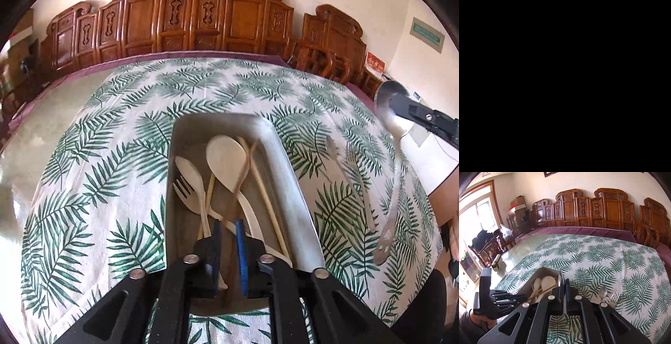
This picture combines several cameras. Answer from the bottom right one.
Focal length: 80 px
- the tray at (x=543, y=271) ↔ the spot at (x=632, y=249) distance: 541 mm
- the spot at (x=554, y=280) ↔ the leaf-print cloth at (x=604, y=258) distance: 273 mm
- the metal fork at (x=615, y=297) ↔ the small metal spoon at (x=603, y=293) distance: 51 mm
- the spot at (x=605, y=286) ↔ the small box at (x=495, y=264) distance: 715 mm
